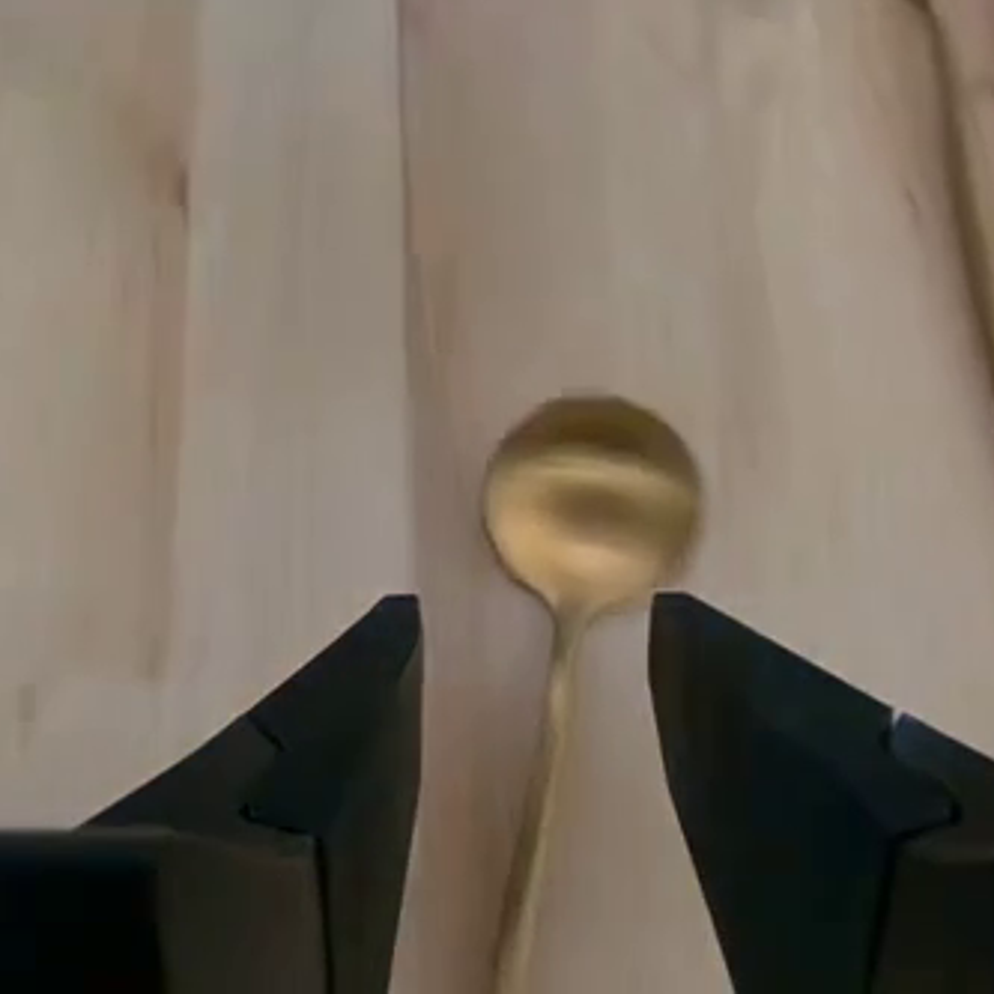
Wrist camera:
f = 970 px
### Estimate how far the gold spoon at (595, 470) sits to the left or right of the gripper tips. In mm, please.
right by 13

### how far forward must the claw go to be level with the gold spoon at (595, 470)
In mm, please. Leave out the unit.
64

